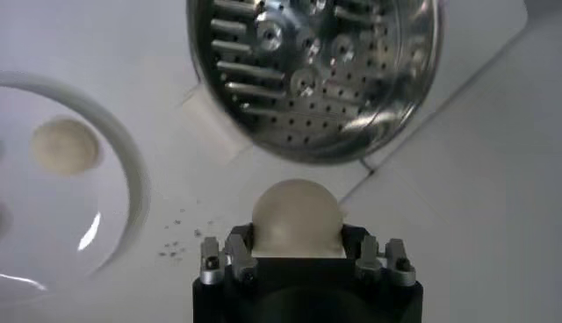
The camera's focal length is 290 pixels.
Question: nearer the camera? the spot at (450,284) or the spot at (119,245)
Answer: spot at (119,245)

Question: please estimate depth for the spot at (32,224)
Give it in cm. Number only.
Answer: 44.2

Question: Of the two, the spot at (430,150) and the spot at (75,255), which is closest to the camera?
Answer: spot at (75,255)

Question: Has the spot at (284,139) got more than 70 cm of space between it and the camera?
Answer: No

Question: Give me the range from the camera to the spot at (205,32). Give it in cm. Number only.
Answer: 33.6

